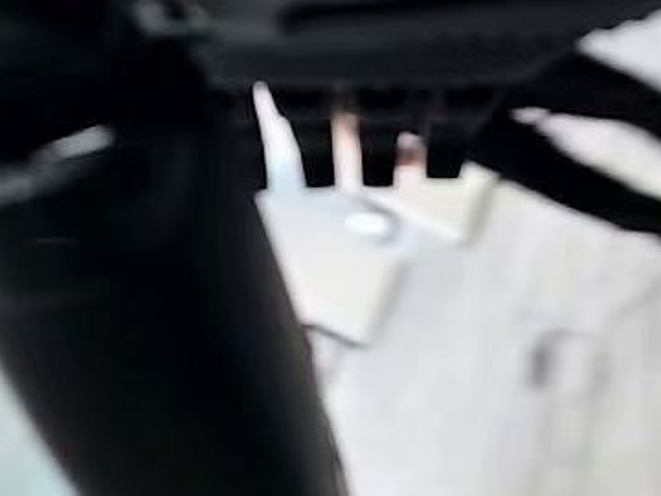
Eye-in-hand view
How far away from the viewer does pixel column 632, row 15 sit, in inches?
The depth is 2.2 in.
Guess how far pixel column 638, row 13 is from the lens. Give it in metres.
Its depth is about 0.056 m.
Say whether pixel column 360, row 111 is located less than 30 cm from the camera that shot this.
yes
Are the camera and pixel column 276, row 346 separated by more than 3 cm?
yes
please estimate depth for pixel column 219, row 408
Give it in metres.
It's 0.074 m away.
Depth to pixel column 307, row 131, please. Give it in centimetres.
12.4 cm from the camera.
